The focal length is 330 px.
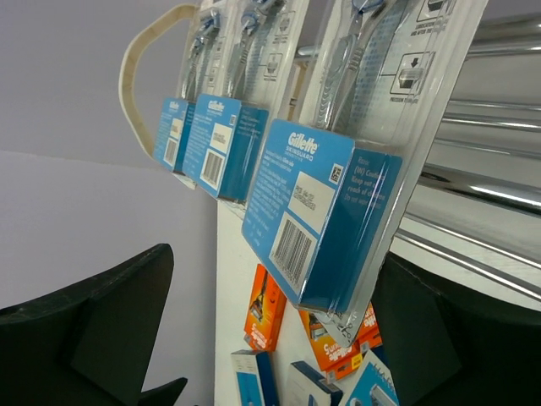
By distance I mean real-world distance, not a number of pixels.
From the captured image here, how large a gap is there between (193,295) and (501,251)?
2.719 feet

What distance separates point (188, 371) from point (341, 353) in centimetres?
58.6

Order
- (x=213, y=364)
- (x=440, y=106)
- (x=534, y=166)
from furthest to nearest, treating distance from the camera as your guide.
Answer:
(x=213, y=364)
(x=534, y=166)
(x=440, y=106)

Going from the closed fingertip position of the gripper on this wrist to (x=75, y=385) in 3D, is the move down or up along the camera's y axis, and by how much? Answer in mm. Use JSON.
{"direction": "down", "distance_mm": 24}

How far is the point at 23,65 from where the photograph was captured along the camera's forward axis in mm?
781

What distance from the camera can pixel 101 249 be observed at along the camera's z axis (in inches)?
34.82

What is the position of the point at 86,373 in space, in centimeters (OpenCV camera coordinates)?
(-4.4, 4.2, 8.0)

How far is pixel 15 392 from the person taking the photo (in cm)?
6.2

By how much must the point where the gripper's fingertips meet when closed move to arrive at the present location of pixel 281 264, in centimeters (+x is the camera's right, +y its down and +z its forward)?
(0.9, 1.0, 0.4)

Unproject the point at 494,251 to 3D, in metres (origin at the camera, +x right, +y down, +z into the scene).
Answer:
(0.288, 0.063, 0.419)

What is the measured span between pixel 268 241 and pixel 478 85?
17.60 inches

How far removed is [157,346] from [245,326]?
0.966 feet

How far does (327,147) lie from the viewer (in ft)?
0.460

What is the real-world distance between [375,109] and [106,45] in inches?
35.94

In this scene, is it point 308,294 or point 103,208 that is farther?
point 103,208

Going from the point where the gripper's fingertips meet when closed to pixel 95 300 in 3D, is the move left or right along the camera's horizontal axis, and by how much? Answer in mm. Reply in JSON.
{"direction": "left", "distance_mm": 41}

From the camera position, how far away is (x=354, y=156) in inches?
5.03

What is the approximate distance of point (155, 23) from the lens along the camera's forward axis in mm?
357

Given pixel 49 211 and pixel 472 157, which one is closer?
pixel 472 157

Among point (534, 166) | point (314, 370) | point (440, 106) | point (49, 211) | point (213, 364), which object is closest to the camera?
point (440, 106)

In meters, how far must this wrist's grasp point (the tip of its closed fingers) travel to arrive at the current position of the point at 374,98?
0.082

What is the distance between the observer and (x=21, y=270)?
2.544ft

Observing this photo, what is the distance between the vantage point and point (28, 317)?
0.064 meters

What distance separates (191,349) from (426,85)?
3.358 ft

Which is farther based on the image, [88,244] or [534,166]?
[88,244]

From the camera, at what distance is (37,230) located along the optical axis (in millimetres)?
807

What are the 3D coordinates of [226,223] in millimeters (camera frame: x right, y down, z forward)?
(-128, 66, 1008)
